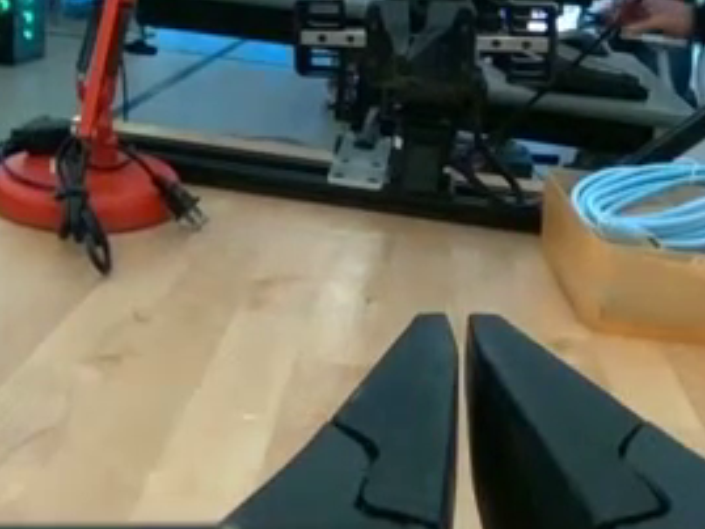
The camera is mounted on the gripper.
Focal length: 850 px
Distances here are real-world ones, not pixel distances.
### Distance, the point at 656,252 to the point at 672,226?
0.060 m

### Please report the distance between the lens and the point at 221,451.
0.422 m

### So which is further, the point at 470,108 or the point at 656,252?
The point at 470,108

### How far off is the point at 470,108 from the point at 132,205?
0.309 m

### What's the distance to the point at 619,239 from the camera position?
0.609 m

### Does the point at 690,357 appear closer to the camera than the point at 132,205 in this picture?
Yes

### How far away does the point at 672,226 sit from the point where this was shot?
0.623 m

